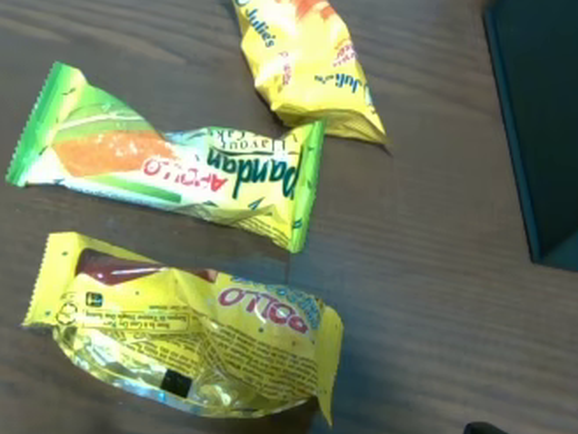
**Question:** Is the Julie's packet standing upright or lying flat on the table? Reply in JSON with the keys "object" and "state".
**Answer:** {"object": "Julie's packet", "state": "lying flat"}

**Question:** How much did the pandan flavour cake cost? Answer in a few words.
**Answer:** Can't tell from the photo.

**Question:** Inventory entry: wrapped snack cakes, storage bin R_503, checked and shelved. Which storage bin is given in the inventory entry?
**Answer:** The storage bin given is R_503.

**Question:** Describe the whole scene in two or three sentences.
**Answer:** Three wrapped snacks lie on a dark wooden surface, two of them branded Apollo and one branded Julie's. The wrappers are mostly yellow, with green on one of them. Part of a dark teal object shows at the right edge.

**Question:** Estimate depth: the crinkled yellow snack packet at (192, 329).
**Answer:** About 0.185 m.

